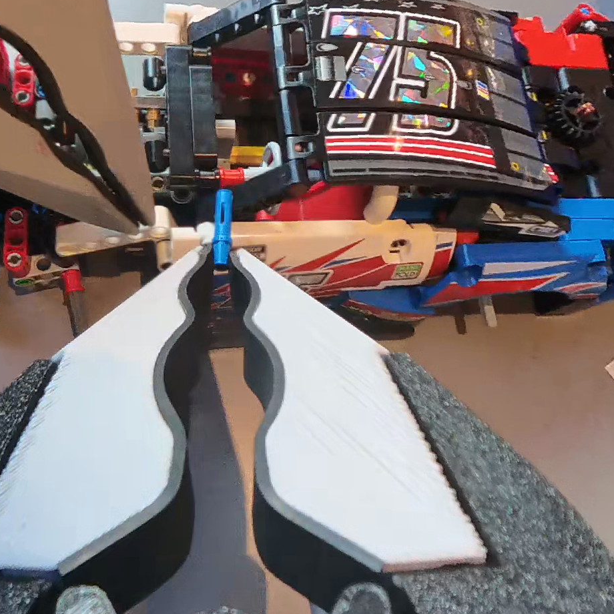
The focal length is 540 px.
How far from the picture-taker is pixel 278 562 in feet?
0.246

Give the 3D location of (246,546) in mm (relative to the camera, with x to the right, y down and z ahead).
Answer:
(-23, 85, 189)

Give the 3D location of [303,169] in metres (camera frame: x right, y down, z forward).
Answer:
(-0.002, -0.040, 0.160)

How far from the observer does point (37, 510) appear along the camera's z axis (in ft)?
0.212

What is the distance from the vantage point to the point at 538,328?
0.815 ft

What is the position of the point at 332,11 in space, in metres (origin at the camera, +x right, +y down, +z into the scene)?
(0.006, -0.096, 0.178)

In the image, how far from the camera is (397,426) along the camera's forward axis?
0.086m

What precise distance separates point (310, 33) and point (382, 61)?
0.080 feet

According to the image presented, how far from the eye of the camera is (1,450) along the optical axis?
71mm

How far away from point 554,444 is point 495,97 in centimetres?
13.7

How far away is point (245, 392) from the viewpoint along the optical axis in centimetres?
20.5

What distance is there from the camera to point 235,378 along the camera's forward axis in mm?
206

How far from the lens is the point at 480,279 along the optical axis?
196 millimetres

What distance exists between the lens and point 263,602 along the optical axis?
0.186m

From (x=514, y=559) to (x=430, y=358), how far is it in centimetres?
16.3
